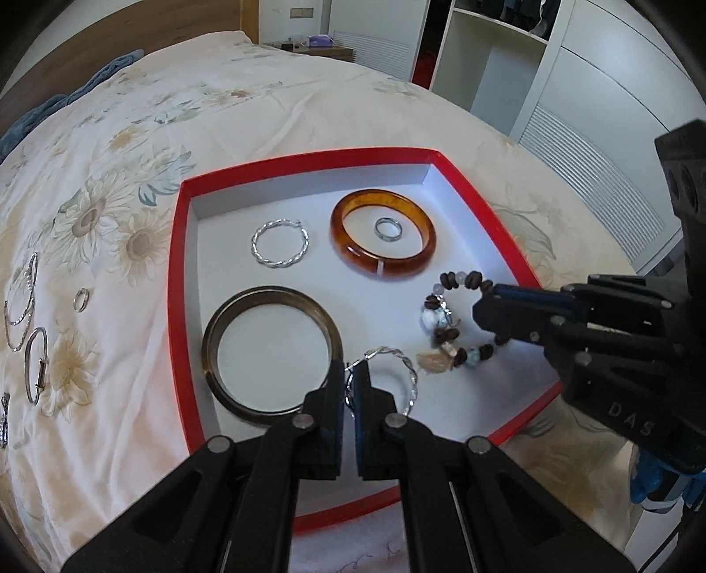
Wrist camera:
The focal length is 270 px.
Looking through the camera, the spot at (433, 325) is about 157mm away.
Going straight from the spot at (377, 282) to the spot at (220, 159) covers 188mm.
The 3D distance between the spot at (308, 408) and the spot at (319, 217) comes to 140mm.
The spot at (359, 385) sits 100mm from the camera.
